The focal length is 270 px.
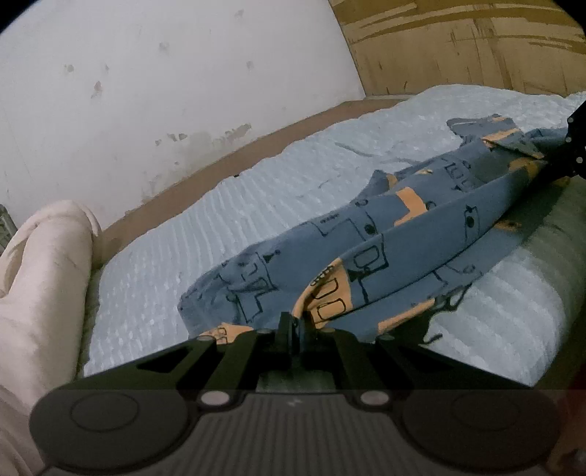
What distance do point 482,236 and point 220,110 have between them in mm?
1394

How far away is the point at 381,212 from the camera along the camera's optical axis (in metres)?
0.20

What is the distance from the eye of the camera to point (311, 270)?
202 mm

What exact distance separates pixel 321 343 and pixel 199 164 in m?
1.42

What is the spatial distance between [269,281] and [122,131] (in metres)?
1.39

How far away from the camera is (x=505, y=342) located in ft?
0.37

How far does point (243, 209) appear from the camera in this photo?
446mm

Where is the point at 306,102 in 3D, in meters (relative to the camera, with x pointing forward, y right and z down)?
(1.367, 0.056, -0.860)

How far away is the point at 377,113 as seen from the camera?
0.62m

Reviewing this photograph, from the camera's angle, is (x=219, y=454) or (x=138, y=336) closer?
(x=219, y=454)

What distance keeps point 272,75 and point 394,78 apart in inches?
25.60

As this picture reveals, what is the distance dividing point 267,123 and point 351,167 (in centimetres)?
111.6

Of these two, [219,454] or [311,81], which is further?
[311,81]

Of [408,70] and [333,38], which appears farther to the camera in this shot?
[333,38]

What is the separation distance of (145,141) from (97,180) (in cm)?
34.2

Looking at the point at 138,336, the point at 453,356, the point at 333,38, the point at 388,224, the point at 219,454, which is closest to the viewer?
the point at 219,454

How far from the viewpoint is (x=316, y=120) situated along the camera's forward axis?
1213 mm

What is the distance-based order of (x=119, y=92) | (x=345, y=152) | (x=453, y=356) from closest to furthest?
(x=453, y=356) → (x=345, y=152) → (x=119, y=92)

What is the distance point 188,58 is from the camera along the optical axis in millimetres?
1041

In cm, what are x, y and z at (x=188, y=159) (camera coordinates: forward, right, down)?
(128.9, -56.4, -49.8)

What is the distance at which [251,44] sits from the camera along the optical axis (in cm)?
111.5

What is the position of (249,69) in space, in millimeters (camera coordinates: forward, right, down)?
(1180, -246, -977)

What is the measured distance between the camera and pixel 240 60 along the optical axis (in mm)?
1143
